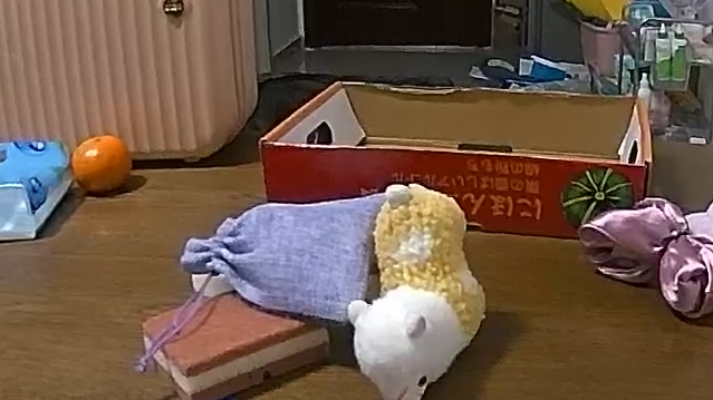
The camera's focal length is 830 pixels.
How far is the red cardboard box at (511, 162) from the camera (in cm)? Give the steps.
Real size ≈ 32.7 cm
Edge pixels: (260, 148), (649, 170)
Size in the image = sqrt((649 - 260)^2 + (170 - 148)^2) = 390 px
Distance = focal length * real size / size in the image = 830 * 32.7 / 390 = 69.6 cm
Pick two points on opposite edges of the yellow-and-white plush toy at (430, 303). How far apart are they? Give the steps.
Real size ≈ 6.6 cm
Edge pixels: (380, 289), (482, 319)
Size in the image = sqrt((482 - 380)^2 + (319 - 289)^2) = 106 px
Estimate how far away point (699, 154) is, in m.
0.91
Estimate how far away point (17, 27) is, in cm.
78.2
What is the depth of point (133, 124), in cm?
83.5
